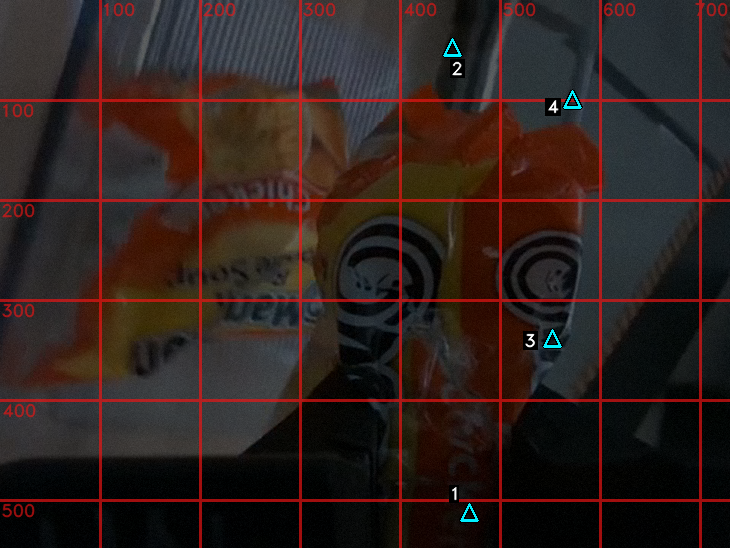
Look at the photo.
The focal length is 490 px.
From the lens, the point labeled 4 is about 31.1 cm away.
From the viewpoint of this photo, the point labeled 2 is 26.4 cm away.
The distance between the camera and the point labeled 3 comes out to 7.1 cm.
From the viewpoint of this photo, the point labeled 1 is 7.1 cm away.
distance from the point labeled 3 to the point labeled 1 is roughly 2.8 cm
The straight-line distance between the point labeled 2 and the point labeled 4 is 9.8 cm.
